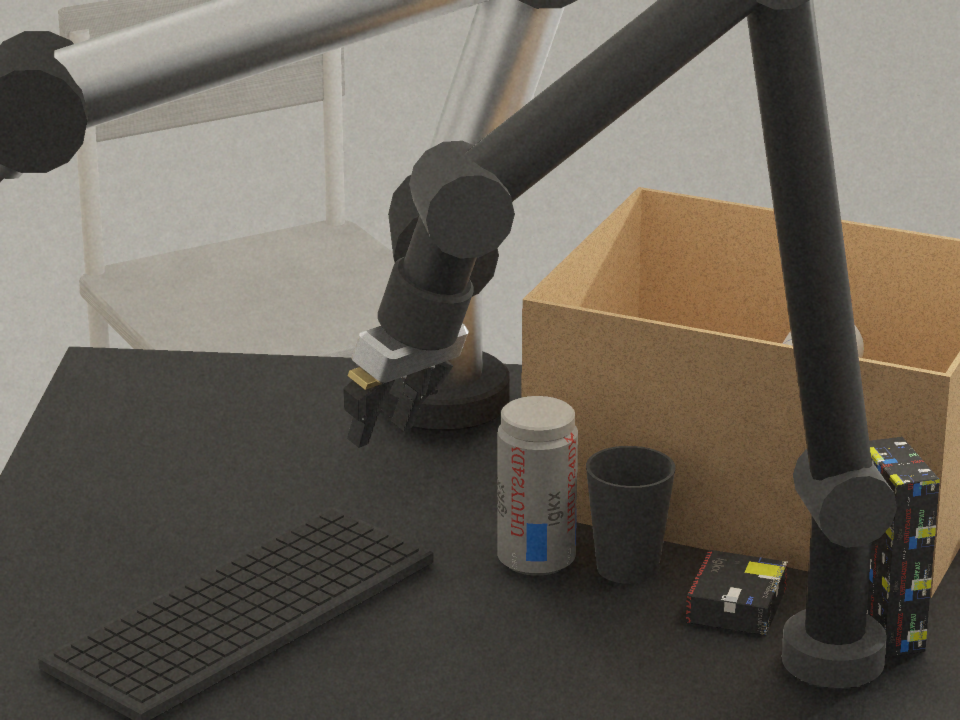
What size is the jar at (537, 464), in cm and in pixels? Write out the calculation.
Physical size ≈ 16.3 cm
Endpoints: (536, 575), (538, 396)
Apparent size = √((538 − 536)² + (575 − 396)²) = 179 px
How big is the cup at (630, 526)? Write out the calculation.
Physical size ≈ 12.4 cm
Endpoints: (630, 446), (630, 583)
Apparent size = 583 − 446 = 137 px
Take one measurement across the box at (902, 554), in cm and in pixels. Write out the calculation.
Physical size ≈ 18.6 cm
Endpoints: (902, 654), (904, 439)
Apparent size = √((904 − 902)² + (654 − 439)²) = 215 px
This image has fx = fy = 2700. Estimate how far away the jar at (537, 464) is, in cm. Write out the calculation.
Distance from the camera = focal length × physical size ÷ apparent size = 2700 × 16.3 ÷ 179 = 245.9 cm
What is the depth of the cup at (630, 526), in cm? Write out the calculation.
Distance from the camera = focal length × physical size ÷ apparent size = 2700 × 12.4 ÷ 137 = 244.4 cm
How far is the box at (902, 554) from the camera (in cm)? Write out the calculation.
Distance from the camera = focal length × physical size ÷ apparent size = 2700 × 18.6 ÷ 215 = 233.6 cm
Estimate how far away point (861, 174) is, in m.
5.42
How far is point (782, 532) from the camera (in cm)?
245.5
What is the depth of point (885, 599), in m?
2.31
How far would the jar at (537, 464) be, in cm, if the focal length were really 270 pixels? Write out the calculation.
Distance from the camera = focal length × physical size ÷ apparent size = 270 × 16.3 ÷ 179 = 24.6 cm
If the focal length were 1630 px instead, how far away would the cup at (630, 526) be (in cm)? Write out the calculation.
Distance from the camera = focal length × physical size ÷ apparent size = 1630 × 12.4 ÷ 137 = 147.5 cm
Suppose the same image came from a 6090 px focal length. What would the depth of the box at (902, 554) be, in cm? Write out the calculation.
Distance from the camera = focal length × physical size ÷ apparent size = 6090 × 18.6 ÷ 215 = 526.9 cm
